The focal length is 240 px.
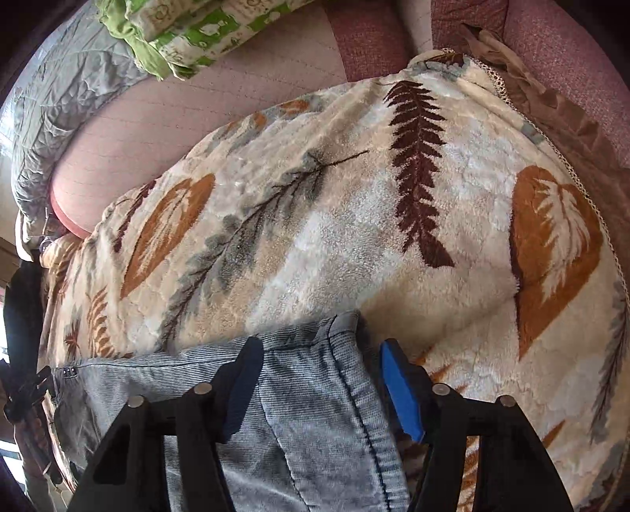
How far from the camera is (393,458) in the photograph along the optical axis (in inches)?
3.82

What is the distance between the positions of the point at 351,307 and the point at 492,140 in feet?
0.63

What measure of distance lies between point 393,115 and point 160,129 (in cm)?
31.4

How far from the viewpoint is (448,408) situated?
60 mm

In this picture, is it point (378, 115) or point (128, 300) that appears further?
point (128, 300)

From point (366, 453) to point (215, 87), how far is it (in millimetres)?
387

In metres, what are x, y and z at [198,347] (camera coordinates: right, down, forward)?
(-0.086, 0.050, 0.153)

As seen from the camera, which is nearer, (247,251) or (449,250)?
(449,250)

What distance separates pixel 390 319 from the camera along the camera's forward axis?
0.13 metres

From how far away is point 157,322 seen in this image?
0.18 meters

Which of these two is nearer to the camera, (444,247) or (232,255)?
(444,247)

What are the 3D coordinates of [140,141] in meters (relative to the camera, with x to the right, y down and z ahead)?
(-0.273, -0.208, 0.251)

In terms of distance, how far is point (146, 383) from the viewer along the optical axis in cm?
15.4

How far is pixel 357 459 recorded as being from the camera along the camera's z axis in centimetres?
10.2

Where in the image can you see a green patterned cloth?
(189, 36)

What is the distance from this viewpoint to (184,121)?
249 mm

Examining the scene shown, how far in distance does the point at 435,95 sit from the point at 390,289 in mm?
219

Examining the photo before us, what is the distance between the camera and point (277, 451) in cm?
11.4
